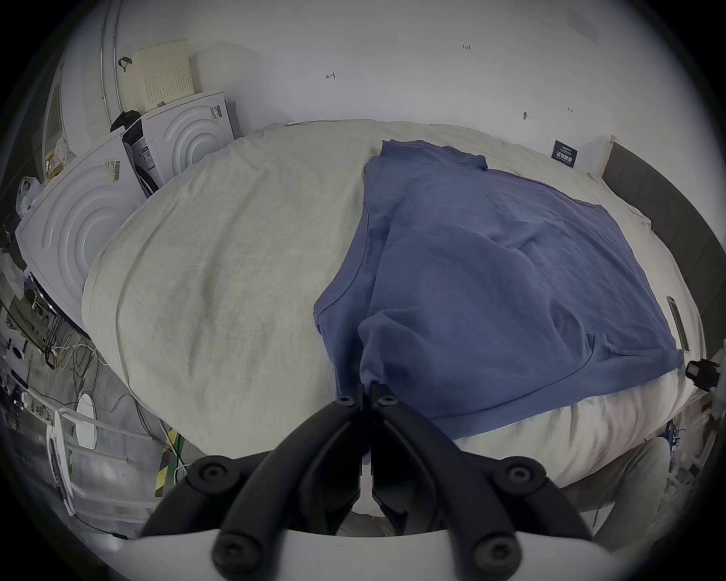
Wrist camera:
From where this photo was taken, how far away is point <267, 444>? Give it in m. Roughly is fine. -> 0.11 metres
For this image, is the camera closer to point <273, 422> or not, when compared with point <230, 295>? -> Yes
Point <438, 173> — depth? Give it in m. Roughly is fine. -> 0.30 metres
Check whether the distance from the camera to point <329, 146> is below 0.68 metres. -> Yes
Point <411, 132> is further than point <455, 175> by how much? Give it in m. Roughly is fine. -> 0.26 metres
